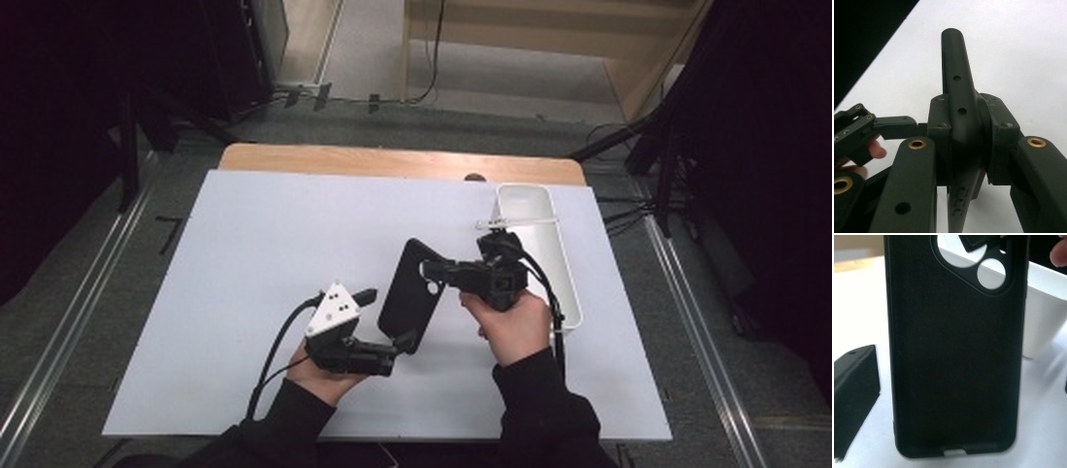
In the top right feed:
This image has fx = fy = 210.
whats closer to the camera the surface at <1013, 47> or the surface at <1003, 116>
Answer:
Looking at the surface at <1013, 47> and the surface at <1003, 116>, what sits nearer the lens is the surface at <1003, 116>.
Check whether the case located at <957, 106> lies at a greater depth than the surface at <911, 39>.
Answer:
no
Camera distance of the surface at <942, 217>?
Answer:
In camera coordinates, the surface at <942, 217> has a depth of 9.7 inches.
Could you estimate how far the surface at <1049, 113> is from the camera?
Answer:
The surface at <1049, 113> sits 9.5 inches from the camera.
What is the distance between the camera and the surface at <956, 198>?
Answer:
In camera coordinates, the surface at <956, 198> has a depth of 3.9 inches.
